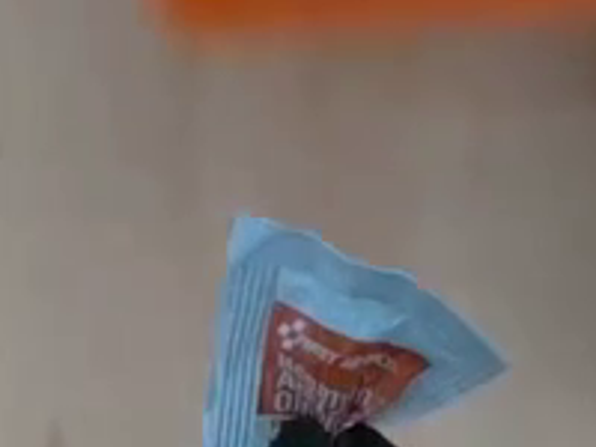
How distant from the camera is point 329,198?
0.704ft

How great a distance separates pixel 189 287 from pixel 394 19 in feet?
0.288

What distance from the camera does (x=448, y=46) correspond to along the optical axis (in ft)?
0.687

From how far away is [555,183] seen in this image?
21.7 cm

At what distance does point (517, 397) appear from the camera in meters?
0.226

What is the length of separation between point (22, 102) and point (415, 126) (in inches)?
3.34

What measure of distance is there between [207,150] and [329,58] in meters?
0.033

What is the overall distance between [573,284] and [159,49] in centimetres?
10.6

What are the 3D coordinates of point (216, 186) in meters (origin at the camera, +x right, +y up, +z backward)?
(-0.018, 0.008, -0.212)

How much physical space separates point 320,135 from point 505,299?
5.6cm

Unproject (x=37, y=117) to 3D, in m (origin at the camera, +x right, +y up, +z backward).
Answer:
(-0.056, 0.023, -0.207)

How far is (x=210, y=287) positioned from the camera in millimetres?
217

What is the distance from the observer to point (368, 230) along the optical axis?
0.216 meters

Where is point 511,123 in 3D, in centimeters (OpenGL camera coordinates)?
(4.5, 2.1, -21.3)

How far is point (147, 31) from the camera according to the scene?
0.672ft

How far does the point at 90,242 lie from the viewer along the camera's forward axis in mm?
213

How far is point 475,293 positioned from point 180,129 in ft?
0.248

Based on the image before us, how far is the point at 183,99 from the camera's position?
0.208 m
